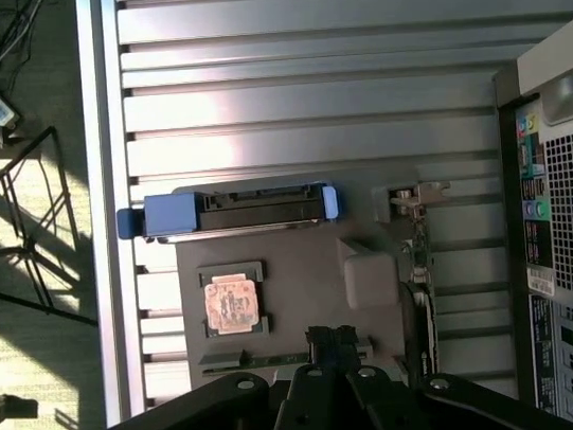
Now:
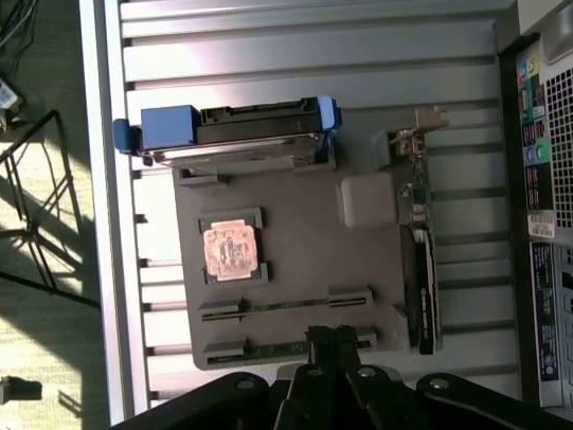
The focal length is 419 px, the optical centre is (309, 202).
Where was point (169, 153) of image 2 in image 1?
[173, 237]
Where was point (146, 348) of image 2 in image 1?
[147, 399]
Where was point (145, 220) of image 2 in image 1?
[146, 271]
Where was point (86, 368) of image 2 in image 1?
[83, 385]
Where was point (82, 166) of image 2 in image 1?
[79, 183]
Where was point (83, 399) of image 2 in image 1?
[79, 417]
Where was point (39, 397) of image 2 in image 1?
[35, 415]
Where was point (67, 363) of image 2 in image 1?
[63, 381]
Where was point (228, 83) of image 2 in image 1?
[228, 133]
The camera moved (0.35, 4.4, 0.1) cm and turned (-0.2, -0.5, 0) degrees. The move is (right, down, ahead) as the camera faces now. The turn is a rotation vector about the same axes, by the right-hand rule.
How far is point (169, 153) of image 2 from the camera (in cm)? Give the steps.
Match in image 1: (173, 237)
Lens distortion: small
With the camera's turn undone = (173, 237) rotated by (0.2, 0.5, 0) degrees = (177, 235)
Disparity in y = 235 - 153 = 82 px
Pixels from centre = 235 - 202 = 33 px
Depth = (focal length · move down - pixels from centre · move ahead) / disparity = (419 · 4.4 - 33 · 0.1) / 82 = (1843.6 - 3.3) / 82 = 1840.3 / 82 = 22.4 cm
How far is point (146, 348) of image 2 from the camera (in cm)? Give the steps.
Match in image 1: (147, 399)
Lens distortion: small
With the camera's turn undone = (147, 399) rotated by (0.2, 0.5, 0) degrees = (151, 397)
Disparity in y = 397 - 348 = 49 px
Pixels from centre = 397 - 202 = 195 px
Depth = (focal length · move down - pixels from centre · move ahead) / disparity = (419 · 4.4 - 195 · 0.1) / 49 = (1843.6 - 19.5) / 49 = 1824.1 / 49 = 37.2 cm
